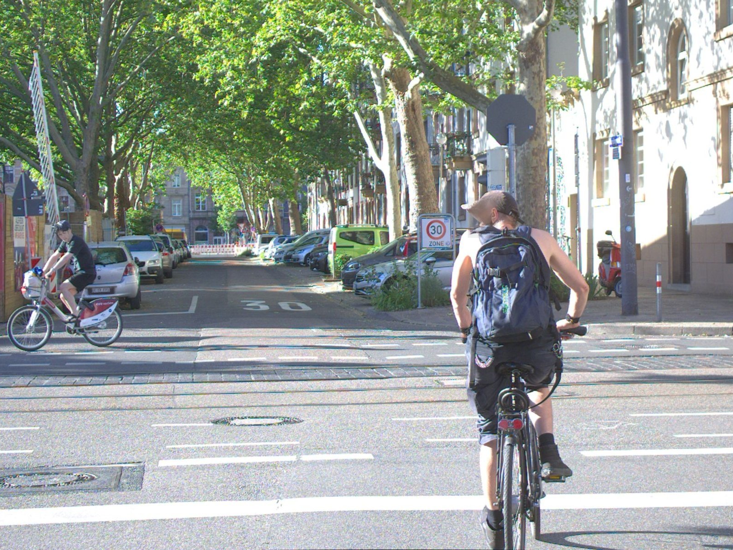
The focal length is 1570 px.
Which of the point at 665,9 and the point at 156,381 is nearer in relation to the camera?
the point at 156,381

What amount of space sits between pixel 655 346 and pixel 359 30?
94.8 feet

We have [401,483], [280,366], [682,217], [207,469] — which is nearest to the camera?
[401,483]

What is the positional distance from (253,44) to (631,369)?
132 feet

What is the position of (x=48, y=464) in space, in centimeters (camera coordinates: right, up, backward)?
(-228, -135, -1127)

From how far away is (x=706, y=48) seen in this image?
1360 inches

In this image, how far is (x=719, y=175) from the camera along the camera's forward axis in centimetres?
3372

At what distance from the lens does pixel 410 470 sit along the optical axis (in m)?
10.6

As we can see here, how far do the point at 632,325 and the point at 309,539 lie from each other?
17990 mm

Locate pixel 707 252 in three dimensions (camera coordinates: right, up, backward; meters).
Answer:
(7.55, 0.50, -34.65)

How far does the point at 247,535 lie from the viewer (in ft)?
27.5

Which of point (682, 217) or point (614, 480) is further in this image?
point (682, 217)

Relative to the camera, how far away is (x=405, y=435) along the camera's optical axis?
12.4m

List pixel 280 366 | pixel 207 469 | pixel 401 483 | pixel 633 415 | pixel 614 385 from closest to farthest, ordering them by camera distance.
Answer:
pixel 401 483, pixel 207 469, pixel 633 415, pixel 614 385, pixel 280 366

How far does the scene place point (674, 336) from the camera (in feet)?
82.0

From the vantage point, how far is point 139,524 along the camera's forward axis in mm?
8762

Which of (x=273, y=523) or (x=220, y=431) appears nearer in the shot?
(x=273, y=523)

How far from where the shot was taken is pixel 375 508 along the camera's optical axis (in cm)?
910

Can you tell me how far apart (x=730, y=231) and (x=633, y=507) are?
24750 mm

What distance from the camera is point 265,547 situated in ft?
26.0

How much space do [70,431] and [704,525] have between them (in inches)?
237

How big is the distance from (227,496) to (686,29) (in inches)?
1122

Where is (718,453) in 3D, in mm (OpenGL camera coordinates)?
(2562, -1294, -11400)
